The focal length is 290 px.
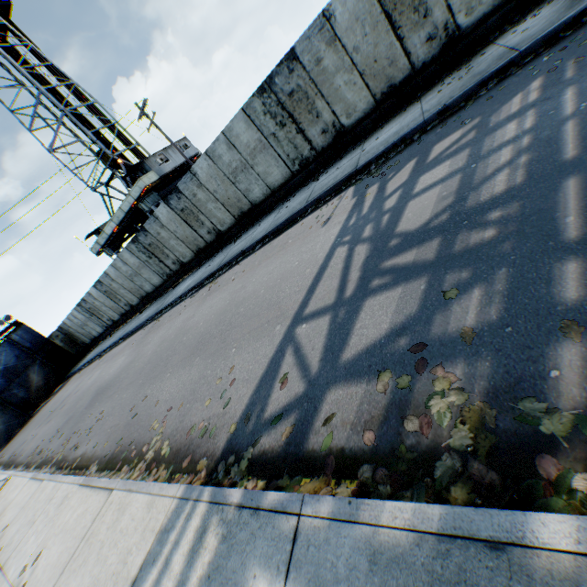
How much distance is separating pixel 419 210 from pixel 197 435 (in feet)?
15.1

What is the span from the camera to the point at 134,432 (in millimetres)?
5930

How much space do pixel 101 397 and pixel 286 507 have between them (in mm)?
10999

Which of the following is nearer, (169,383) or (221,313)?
(169,383)

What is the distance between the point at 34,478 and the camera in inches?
316

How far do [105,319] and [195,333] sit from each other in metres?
19.9

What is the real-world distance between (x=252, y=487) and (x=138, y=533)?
157 centimetres

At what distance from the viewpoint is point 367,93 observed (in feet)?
29.9

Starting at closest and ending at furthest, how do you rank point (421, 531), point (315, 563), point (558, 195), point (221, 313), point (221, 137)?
point (421, 531) → point (315, 563) → point (558, 195) → point (221, 313) → point (221, 137)

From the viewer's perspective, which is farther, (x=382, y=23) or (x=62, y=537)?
(x=382, y=23)

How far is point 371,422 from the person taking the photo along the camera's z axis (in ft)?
8.00

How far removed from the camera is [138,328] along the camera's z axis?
55.1 feet

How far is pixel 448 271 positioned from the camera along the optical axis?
3.05 meters

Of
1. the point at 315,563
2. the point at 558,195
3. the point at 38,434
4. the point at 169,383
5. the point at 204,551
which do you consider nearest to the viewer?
the point at 315,563

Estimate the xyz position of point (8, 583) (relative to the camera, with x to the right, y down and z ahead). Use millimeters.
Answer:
(-4355, 4439, 4488)

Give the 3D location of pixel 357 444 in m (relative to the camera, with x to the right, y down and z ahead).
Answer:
(0.52, 1.22, 2.38)

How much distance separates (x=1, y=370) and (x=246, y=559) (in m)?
32.1

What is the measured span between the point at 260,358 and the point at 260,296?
223 centimetres

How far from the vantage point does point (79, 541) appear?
3.92 meters

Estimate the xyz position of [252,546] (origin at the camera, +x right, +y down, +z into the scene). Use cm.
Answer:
(-30, 185, 215)

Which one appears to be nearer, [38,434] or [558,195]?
[558,195]

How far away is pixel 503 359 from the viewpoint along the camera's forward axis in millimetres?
2066

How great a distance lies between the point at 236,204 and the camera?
1305 centimetres
